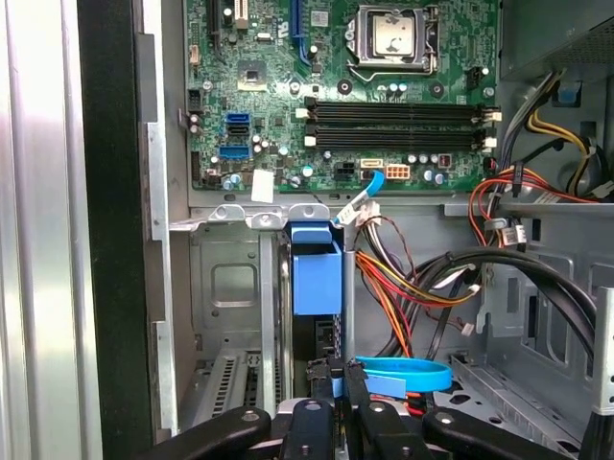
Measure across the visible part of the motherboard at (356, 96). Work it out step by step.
Actual size ≈ 24.5 cm
Edges: (187, 96), (494, 96)
Size in pixels = 494 - 187 = 307 px
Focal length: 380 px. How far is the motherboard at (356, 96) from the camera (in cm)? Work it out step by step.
Distance = focal length * actual size / size in pixels = 380 * 24.5 / 307 = 30.3 cm
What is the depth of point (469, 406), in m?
0.264
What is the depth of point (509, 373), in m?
0.303
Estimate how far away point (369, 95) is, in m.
0.301
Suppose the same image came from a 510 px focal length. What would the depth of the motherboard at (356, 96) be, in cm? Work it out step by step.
Distance = focal length * actual size / size in pixels = 510 * 24.5 / 307 = 40.7 cm
